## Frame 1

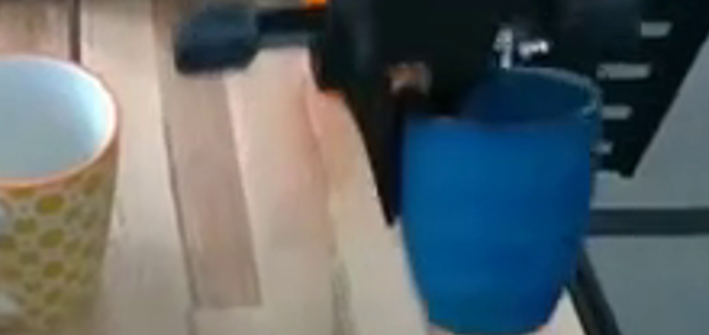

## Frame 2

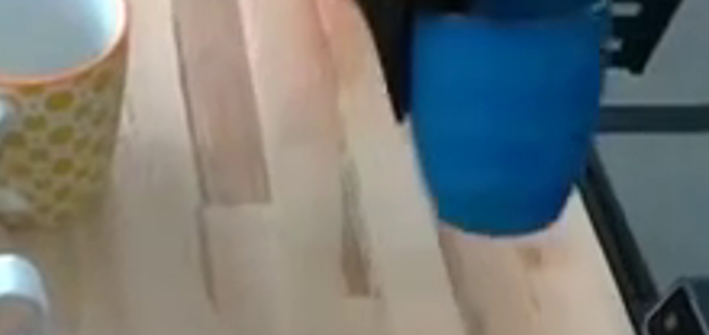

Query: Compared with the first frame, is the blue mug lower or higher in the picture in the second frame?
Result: Higher
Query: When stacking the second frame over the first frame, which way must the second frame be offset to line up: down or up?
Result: Down
